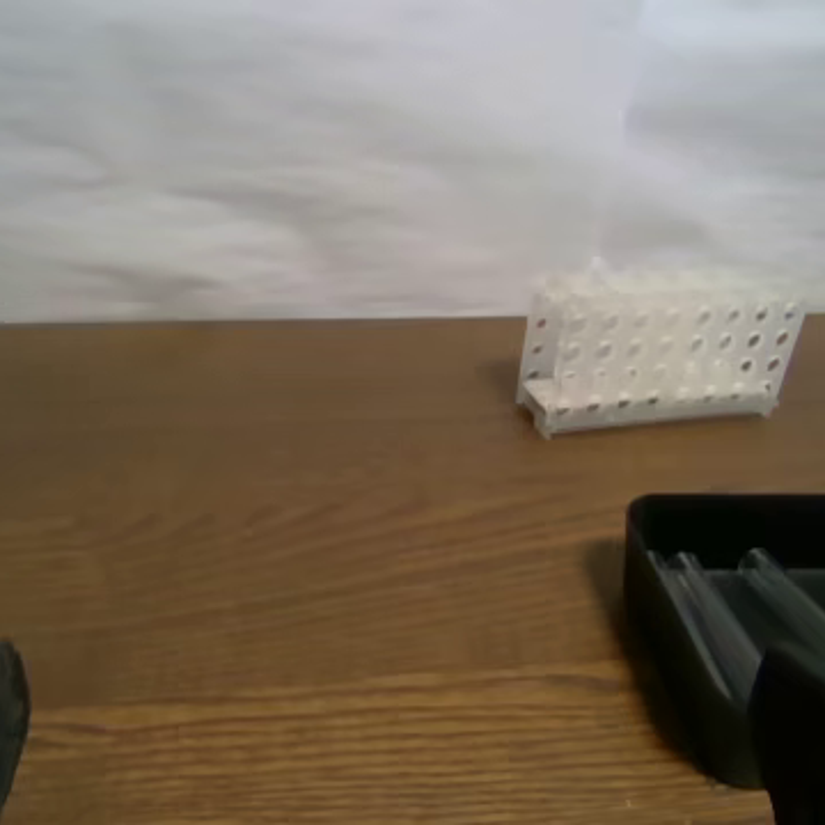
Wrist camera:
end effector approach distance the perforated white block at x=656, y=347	378 millimeters.
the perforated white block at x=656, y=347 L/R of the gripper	Right.
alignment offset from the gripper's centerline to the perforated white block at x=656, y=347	164 millimeters right, 97 millimeters down.
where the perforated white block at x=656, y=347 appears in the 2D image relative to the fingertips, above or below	Above.
